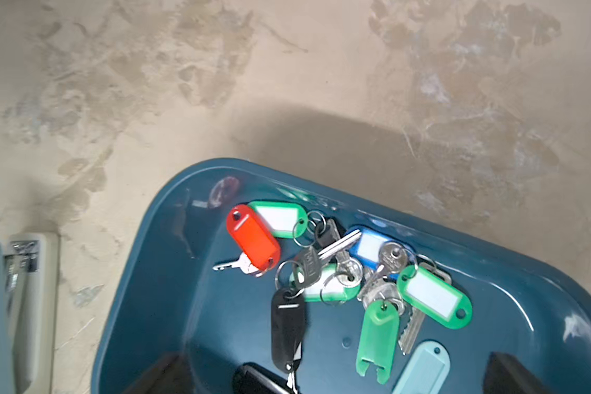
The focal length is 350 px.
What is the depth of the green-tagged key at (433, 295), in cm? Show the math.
True span ≈ 5.0 cm
Edges: (400, 274), (470, 320)
Apparent span = √((470 - 400)² + (320 - 274)²) = 84 px
Depth = focal length · true span / apparent span = 350 · 5.0 / 84 = 20.8 cm
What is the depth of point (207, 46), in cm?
28.5
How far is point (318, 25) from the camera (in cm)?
26.9
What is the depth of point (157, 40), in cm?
29.4
